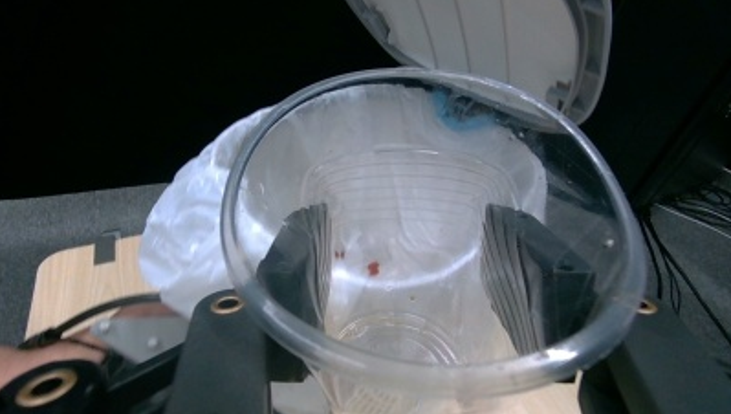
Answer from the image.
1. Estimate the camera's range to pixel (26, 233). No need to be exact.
about 124 centimeters
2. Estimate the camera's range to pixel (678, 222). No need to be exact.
about 166 centimeters
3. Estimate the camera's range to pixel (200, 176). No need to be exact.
about 23 centimeters
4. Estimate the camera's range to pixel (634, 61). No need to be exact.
about 121 centimeters
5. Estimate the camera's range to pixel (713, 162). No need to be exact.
about 168 centimeters
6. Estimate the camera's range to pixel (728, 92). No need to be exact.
about 128 centimeters
